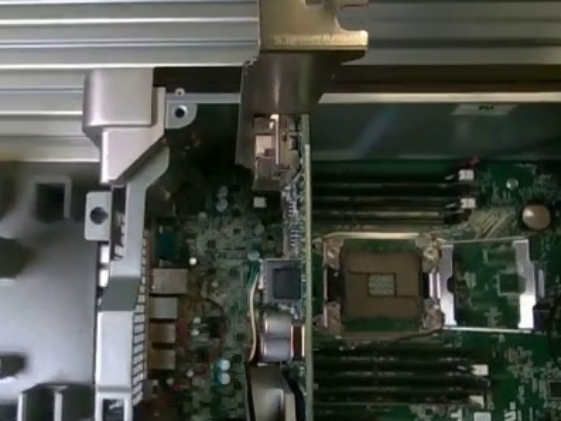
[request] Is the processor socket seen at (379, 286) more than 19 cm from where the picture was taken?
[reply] yes
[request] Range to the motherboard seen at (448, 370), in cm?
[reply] 39.7 cm
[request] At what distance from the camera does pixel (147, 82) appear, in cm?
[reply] 26.5 cm
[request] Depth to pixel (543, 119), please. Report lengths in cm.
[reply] 32.2 cm
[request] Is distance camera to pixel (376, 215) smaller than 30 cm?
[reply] no
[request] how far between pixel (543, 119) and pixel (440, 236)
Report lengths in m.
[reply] 0.121 m
